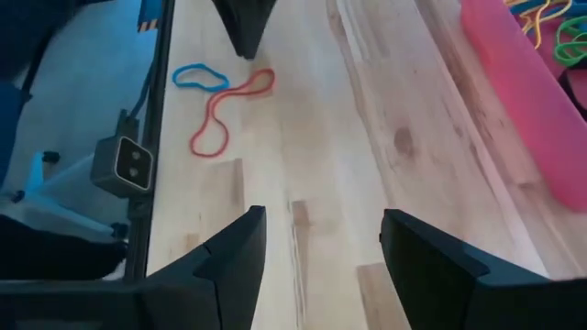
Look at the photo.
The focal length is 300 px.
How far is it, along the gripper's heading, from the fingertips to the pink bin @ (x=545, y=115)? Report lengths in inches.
Along the tool axis, the pink bin @ (x=545, y=115) sits beyond the tool tip by 4.7 inches.

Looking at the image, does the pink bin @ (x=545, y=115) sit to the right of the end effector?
Yes

